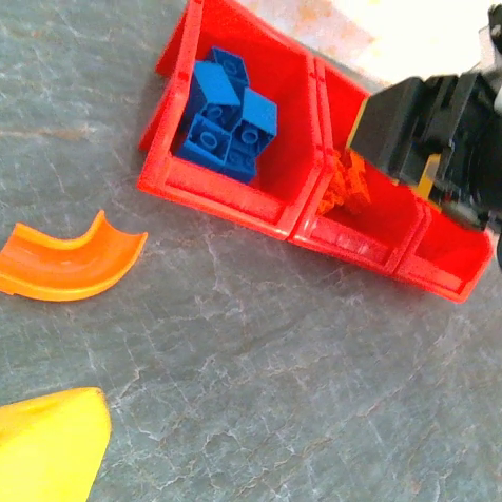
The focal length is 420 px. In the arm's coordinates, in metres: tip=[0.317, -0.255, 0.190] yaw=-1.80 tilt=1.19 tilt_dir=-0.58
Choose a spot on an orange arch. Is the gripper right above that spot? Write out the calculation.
Orange arch: at (66, 264)
Where the gripper would land: (85, 479)
Error right in the image ≈ -0.044 m
Error up in the image ≈ 0.104 m
Image right, in the arm's axes = (cos(yaw), sin(yaw)) = (cos(-1.80), sin(-1.80)) = (-0.227, -0.974)
Image up, in the arm's axes = (-sin(yaw), cos(yaw)) = (0.974, -0.227)
Move = error right · image right + error up · image up = -0.044 · (-0.227, -0.974) + 0.104 · (0.974, -0.227) = (0.111, 0.019) m
Target = tip + move = (0.317, -0.255) + (0.111, 0.019) = (0.428, -0.236) m
Length of the move = √(0.111² + 0.019²) = 0.113 m
Lined up (within 0.02 m)? 0.113 ≥ 0.02, so no
